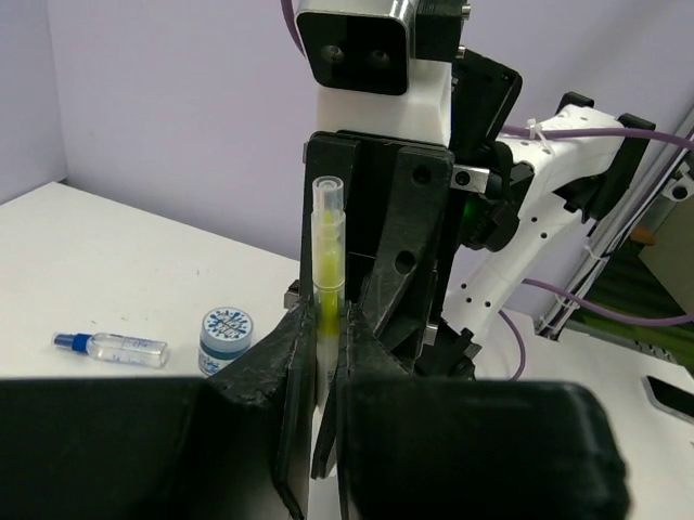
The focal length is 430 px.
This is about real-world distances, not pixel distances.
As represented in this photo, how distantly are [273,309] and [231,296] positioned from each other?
71 millimetres

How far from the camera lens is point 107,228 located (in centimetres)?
74.4

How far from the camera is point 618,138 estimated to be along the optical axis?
413 millimetres

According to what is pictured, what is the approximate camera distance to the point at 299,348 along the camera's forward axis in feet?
0.34

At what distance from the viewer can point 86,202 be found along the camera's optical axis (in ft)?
2.60

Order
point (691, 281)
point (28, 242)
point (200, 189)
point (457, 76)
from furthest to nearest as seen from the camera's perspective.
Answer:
point (691, 281) → point (200, 189) → point (28, 242) → point (457, 76)

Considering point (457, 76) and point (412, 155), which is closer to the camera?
point (412, 155)

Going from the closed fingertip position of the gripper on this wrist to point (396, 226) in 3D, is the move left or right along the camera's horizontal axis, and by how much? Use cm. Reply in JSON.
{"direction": "right", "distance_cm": 2.5}

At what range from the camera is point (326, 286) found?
0.13 metres

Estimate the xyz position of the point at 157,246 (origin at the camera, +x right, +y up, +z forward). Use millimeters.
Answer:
(-331, 30, 741)

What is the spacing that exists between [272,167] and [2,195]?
1.513 feet

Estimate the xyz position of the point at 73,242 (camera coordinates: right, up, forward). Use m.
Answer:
(-0.449, 0.036, 0.692)

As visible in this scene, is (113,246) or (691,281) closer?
(113,246)

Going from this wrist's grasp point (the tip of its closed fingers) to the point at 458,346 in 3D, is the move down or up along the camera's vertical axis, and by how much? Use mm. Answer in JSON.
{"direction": "down", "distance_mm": 80}

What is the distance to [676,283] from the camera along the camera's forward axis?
297.8cm

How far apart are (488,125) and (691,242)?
355.4cm

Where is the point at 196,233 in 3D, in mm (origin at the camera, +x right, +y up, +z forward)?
(-283, 57, 801)

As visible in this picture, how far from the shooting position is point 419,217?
165 millimetres

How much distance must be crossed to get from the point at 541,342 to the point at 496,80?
675mm

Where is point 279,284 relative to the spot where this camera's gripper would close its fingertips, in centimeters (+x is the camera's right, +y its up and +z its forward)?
(-11.1, -1.9, 59.0)

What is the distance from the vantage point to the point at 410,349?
19.1cm

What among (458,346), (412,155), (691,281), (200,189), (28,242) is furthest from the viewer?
(691,281)

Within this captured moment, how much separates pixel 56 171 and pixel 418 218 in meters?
0.90

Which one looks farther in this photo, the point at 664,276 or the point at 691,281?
the point at 664,276

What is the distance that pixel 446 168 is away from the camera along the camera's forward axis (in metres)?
0.16

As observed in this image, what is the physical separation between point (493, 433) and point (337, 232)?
9.6 centimetres

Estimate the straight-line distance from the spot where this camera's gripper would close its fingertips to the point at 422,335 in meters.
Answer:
0.06
